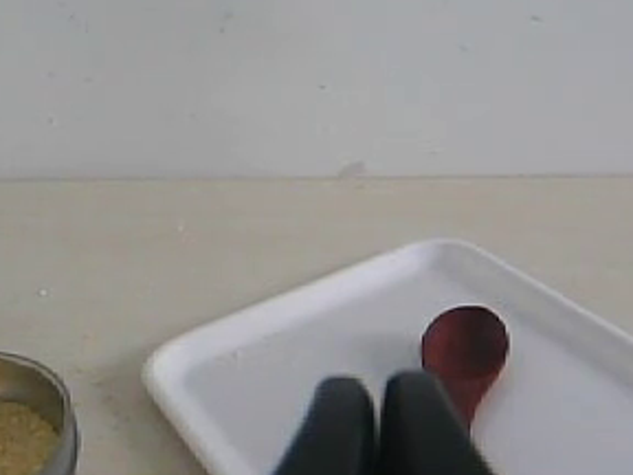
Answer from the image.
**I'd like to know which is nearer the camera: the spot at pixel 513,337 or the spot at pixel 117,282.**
The spot at pixel 513,337

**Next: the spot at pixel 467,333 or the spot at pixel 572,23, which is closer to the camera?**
The spot at pixel 467,333

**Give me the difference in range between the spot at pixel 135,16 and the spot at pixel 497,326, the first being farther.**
About 20.9 cm

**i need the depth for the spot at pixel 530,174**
About 69.8 cm

